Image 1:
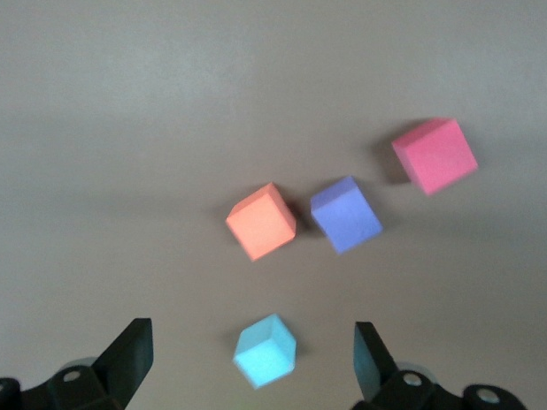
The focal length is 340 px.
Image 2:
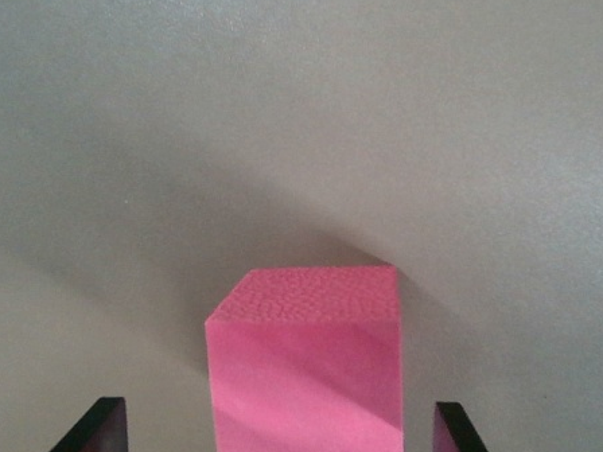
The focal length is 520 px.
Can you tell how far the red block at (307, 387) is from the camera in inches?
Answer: Depth: 6.2 inches.
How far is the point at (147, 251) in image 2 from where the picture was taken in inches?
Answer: Close to 8.8 inches.
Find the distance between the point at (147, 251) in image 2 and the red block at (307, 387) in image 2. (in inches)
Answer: Best guess: 4.0 inches.
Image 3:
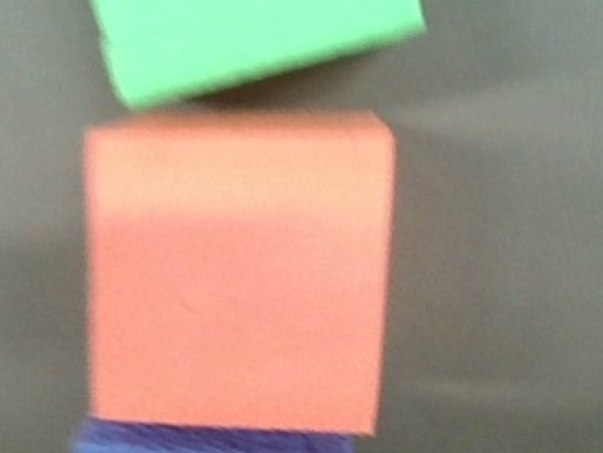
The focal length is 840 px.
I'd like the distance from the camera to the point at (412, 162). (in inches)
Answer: 8.7 inches from the camera.
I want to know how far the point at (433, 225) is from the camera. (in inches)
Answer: Roughly 8.8 inches.
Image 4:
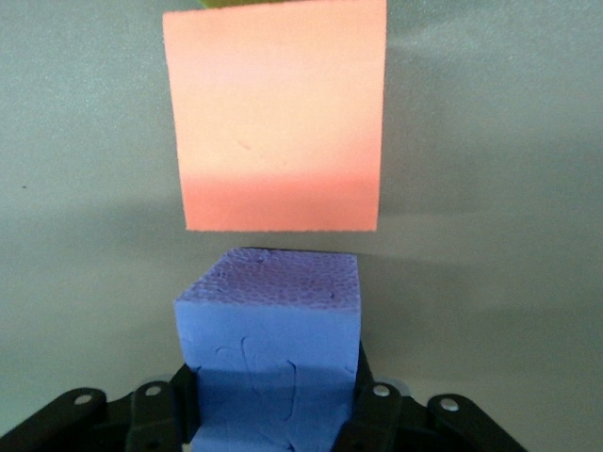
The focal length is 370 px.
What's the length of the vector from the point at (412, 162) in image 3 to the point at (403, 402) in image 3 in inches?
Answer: 2.6 inches or so.
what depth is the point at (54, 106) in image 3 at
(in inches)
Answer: It's roughly 8.6 inches from the lens.
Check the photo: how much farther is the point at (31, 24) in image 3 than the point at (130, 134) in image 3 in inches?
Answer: 2.1 inches behind.
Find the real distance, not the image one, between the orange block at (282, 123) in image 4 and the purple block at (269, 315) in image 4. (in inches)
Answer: Close to 2.2 inches.
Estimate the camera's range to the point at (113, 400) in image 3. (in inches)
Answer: Looks like 6.7 inches.
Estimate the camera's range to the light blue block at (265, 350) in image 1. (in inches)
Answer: 18.2 inches from the camera.
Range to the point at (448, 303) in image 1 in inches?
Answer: The camera is 18.9 inches from the point at (448, 303) in image 1.
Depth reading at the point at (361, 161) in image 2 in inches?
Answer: The depth is 8.0 inches.
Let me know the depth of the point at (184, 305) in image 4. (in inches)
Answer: Looks like 4.4 inches.
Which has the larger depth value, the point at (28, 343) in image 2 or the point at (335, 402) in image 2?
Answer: The point at (28, 343) in image 2 is further.
